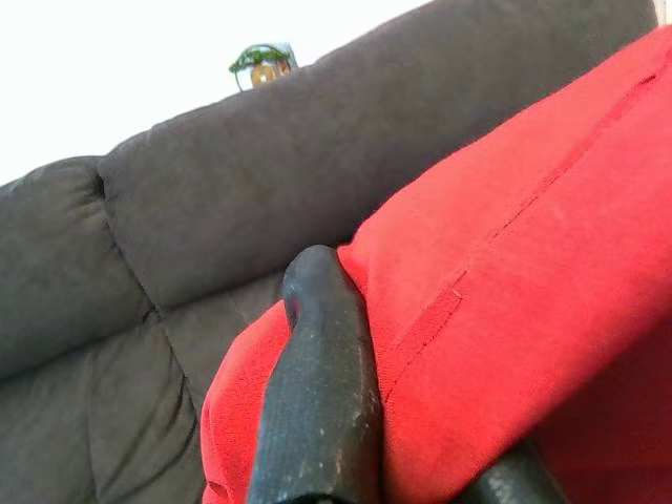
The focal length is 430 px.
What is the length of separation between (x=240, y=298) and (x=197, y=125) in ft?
0.653

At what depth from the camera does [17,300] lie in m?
0.463

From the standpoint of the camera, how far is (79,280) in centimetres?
47.4

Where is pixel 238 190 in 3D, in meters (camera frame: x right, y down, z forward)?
(-0.104, -0.063, 0.445)

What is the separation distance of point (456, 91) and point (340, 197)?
0.521ft

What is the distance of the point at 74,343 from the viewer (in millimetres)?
507

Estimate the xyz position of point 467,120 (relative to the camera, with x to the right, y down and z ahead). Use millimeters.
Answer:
(133, -135, 438)

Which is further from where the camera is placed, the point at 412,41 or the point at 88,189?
the point at 88,189

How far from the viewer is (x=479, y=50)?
0.429 m

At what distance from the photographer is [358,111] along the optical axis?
42.9cm

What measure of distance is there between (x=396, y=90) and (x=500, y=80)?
0.108 meters

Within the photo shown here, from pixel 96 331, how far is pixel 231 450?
1.636ft

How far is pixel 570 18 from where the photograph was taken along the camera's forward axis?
0.436 metres

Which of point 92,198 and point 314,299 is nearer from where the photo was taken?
point 314,299

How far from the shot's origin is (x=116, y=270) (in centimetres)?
48.4

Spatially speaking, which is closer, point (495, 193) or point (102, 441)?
point (495, 193)

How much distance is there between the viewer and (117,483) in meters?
0.504

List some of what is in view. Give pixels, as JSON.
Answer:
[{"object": "small green plant", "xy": [258, 57]}]
